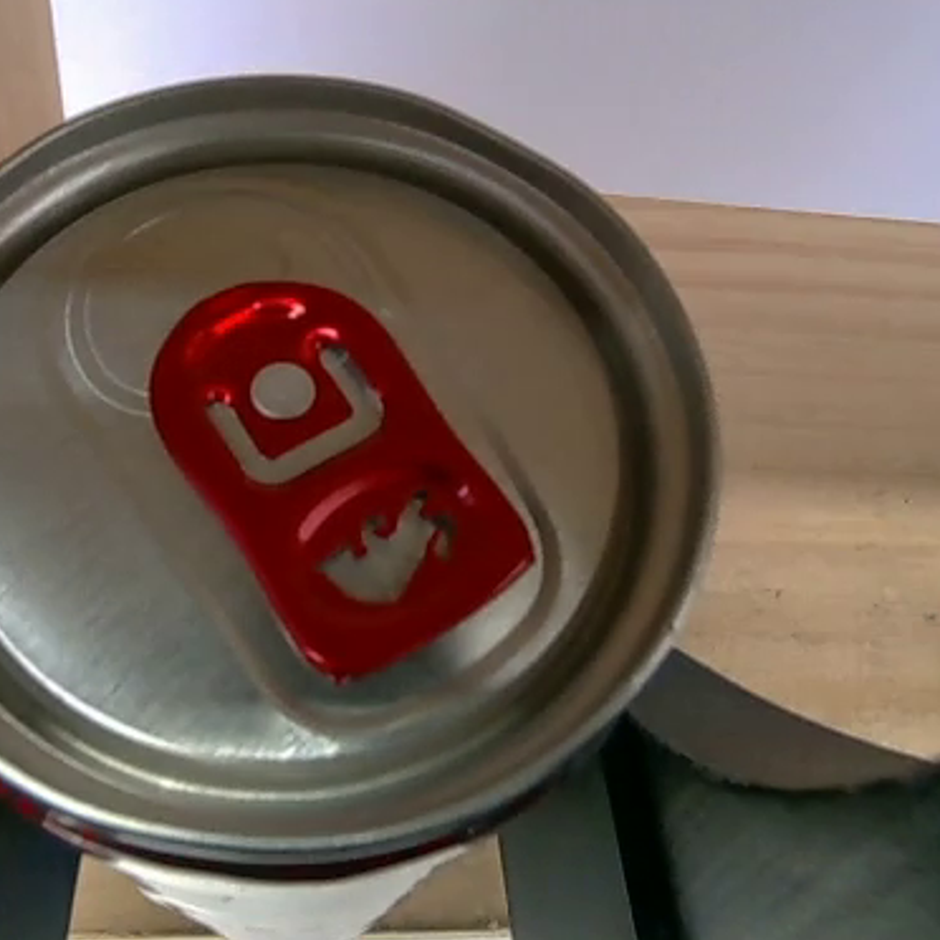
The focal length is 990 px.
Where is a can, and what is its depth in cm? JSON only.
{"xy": [276, 433], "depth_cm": 8.0}
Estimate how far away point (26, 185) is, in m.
0.09
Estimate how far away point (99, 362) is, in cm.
8.4
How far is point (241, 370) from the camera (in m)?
0.08
